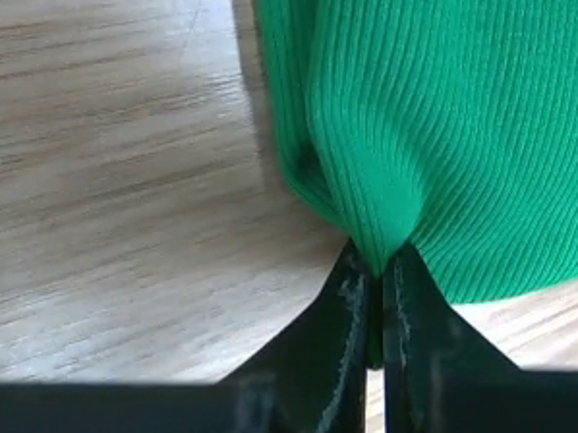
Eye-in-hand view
**Question:** camera to the surface at (178, 200) distance pls
In m, please. Roughly is fine.
**Answer:** Depth: 0.13 metres.

**Question:** Please tell me the depth of the surface at (540, 157) as seen from the camera. In m, please. Roughly is fine.
**Answer:** 0.15 metres from the camera.

**Question:** At what distance from the camera does the surface at (412, 130) appear, in m? Roughly is fine.
**Answer:** 0.13 metres or so.

